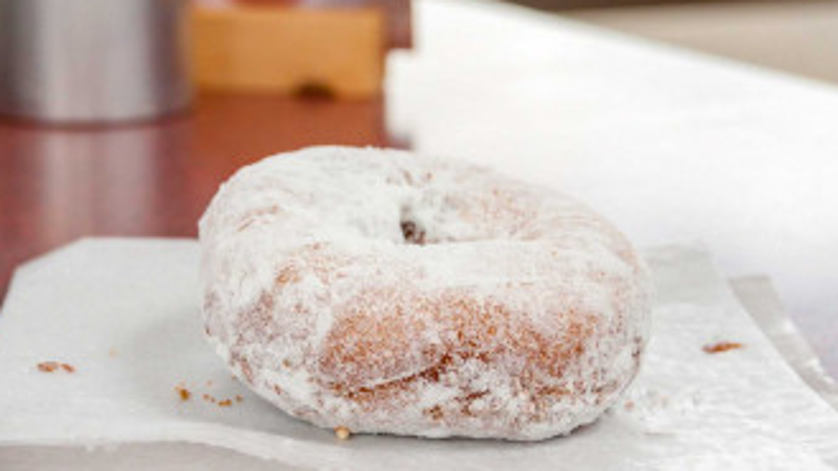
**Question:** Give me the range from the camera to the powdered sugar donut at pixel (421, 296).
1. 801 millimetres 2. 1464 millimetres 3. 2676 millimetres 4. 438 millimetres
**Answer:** 4

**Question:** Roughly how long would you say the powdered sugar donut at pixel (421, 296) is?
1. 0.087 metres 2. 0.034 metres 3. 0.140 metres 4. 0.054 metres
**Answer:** 1

